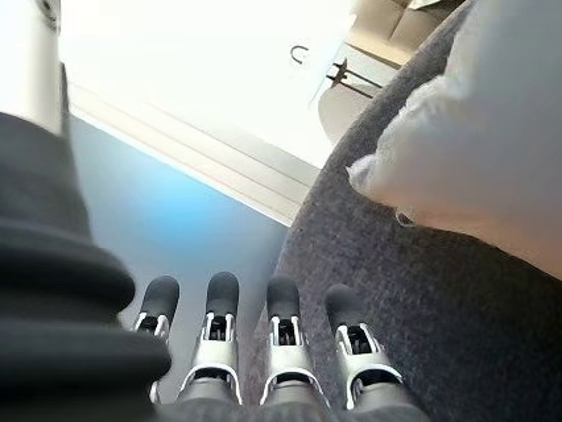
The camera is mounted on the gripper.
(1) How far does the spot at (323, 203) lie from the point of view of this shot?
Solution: 19.5 inches.
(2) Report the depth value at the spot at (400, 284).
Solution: 16.8 inches.
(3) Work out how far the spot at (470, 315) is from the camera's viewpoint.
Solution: 15.7 inches.
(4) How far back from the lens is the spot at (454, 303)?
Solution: 16.0 inches.
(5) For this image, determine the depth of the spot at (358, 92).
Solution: 60.4 inches.
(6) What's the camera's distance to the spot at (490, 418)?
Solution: 14.1 inches.
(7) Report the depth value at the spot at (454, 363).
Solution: 15.2 inches.
